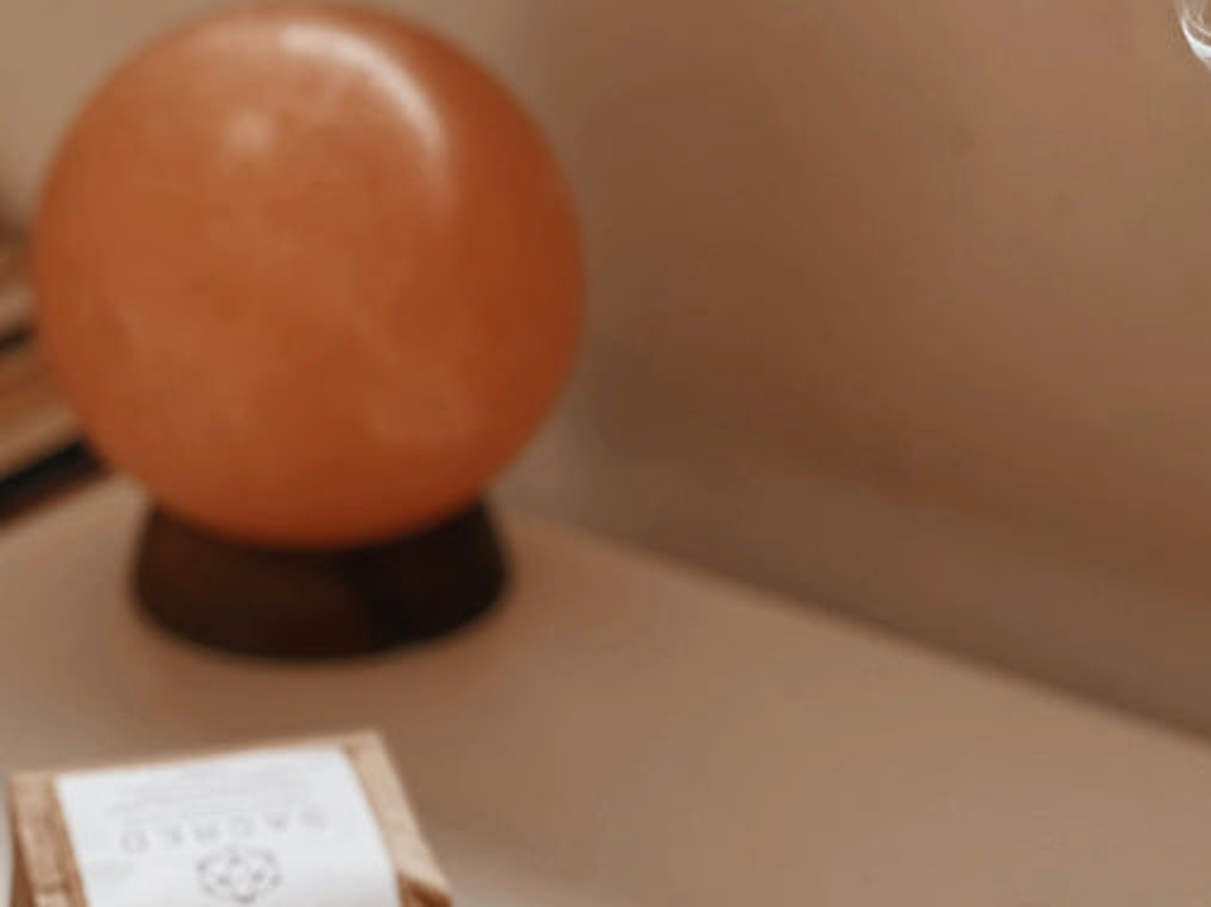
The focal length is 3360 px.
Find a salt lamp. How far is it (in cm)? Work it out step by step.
Position in the image: (306, 318)
Opposite edges: (287, 3), (330, 652)
Apparent size = sqrt((330 - 287)^2 + (652 - 3)^2) = 650 px
Physical size: about 17.5 cm
Distance from the camera = focal length * physical size / apparent size = 3360 * 17.5 / 650 = 90.5 cm
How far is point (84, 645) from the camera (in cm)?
98.3
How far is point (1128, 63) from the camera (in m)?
0.877
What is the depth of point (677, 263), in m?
1.040
